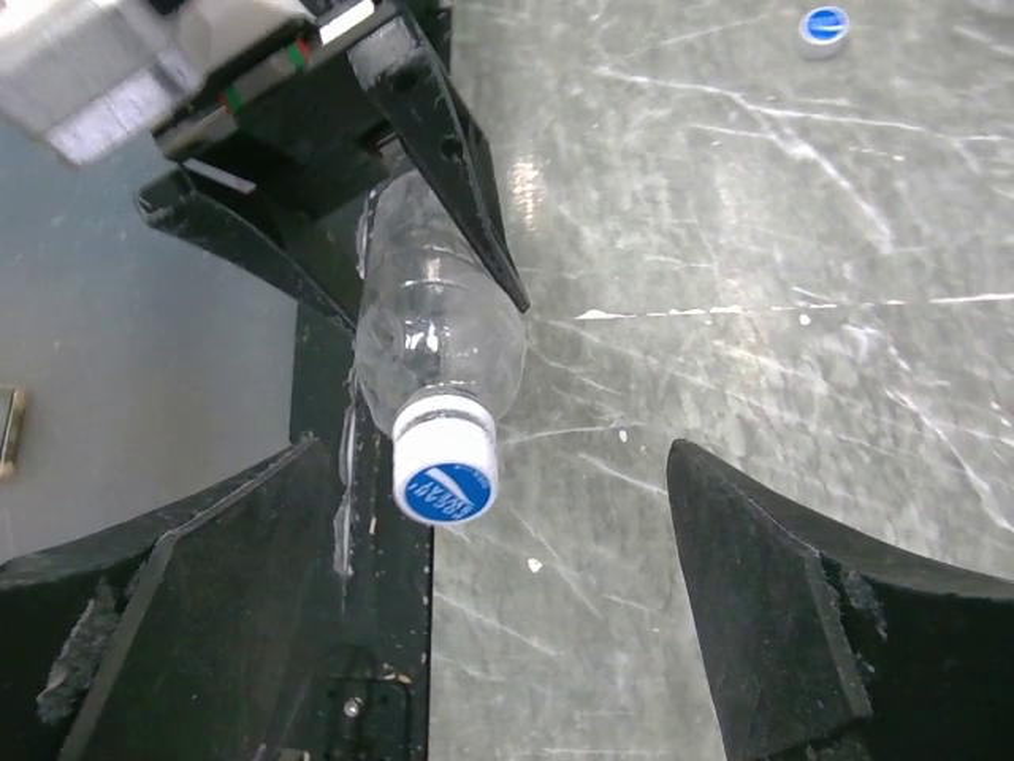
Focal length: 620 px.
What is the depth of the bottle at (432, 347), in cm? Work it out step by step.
Physical size ~ 5.9 cm
Endpoints: (357, 344), (525, 351)
Size in pixels = sqrt((525 - 357)**2 + (351 - 344)**2) = 168 px
Distance = focal length * physical size / size in pixels = 620 * 5.9 / 168 = 21.8 cm
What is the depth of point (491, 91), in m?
0.494
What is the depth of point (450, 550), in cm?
43.7
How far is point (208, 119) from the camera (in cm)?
18.8
